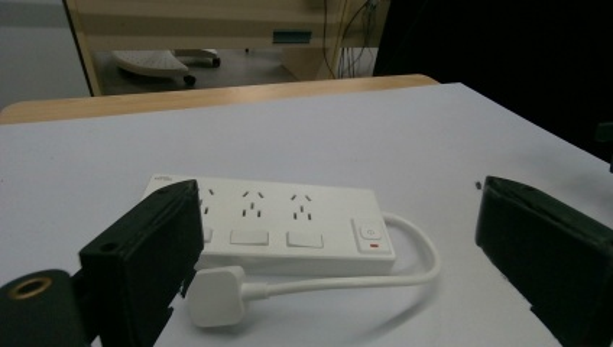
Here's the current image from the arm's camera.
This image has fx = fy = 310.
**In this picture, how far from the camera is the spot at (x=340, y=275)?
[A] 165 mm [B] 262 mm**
B

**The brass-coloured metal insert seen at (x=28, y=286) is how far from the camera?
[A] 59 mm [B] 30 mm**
A

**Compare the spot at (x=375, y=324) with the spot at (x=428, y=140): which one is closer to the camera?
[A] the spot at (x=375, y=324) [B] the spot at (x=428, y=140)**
A

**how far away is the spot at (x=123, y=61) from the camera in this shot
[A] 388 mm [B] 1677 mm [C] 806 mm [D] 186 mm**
B

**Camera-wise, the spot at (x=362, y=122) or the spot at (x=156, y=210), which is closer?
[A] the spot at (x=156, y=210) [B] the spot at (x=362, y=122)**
A

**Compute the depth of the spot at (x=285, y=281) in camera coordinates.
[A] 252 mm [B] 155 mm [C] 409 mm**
A

